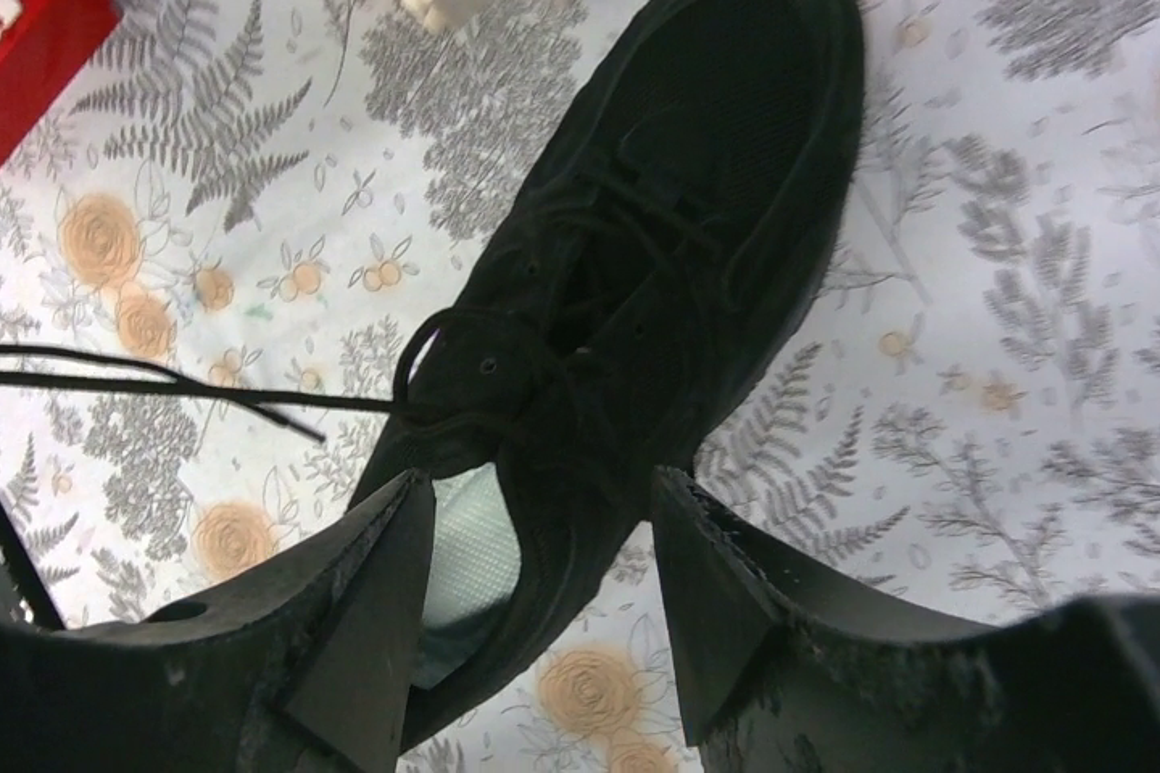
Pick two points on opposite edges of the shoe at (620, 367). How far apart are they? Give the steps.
Actual size ≈ 8.6 cm
Opposite edges: (474, 269), (711, 429)
Apparent size = sqrt((711 - 474)^2 + (429 - 269)^2) = 286 px
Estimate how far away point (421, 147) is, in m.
0.274
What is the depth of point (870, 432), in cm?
26.3
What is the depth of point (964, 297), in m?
0.250
